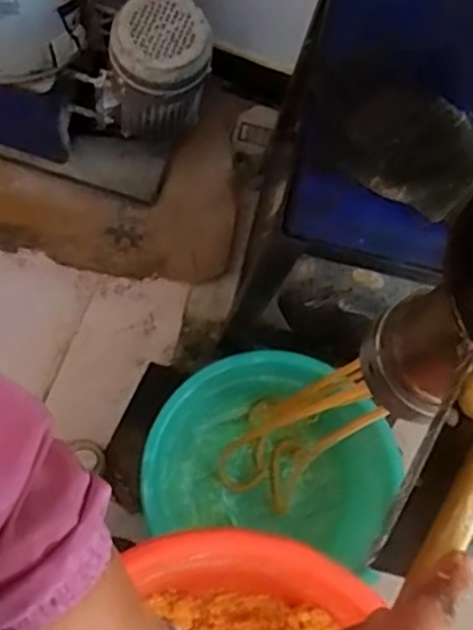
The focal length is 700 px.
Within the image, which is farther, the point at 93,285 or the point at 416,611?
the point at 93,285

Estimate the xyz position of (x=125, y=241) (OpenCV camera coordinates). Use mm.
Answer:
(-223, -147, 1381)

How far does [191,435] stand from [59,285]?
393 millimetres

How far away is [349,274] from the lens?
1096 mm

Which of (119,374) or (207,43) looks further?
(119,374)

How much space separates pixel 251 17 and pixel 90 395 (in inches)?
30.75

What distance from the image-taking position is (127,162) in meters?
1.403

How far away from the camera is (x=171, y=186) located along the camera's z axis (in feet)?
4.607

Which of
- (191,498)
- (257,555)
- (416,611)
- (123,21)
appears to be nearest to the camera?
(416,611)

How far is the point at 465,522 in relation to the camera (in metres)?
0.366

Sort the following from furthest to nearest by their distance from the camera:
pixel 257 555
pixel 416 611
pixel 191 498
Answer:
pixel 191 498 → pixel 257 555 → pixel 416 611

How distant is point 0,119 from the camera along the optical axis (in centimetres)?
122.6

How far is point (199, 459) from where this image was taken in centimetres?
128.9

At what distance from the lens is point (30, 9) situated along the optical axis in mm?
922

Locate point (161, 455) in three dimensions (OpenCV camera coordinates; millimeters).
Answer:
(-127, 236, 1183)

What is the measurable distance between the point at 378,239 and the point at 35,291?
2.671 feet

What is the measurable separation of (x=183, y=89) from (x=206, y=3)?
0.293 metres

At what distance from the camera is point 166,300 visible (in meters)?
1.378

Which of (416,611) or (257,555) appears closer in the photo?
(416,611)

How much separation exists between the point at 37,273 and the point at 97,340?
18.4cm

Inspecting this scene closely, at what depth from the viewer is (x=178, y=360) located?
1343 mm

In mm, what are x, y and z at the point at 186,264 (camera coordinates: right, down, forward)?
(-99, -101, 1383)

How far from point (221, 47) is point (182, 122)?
0.201m
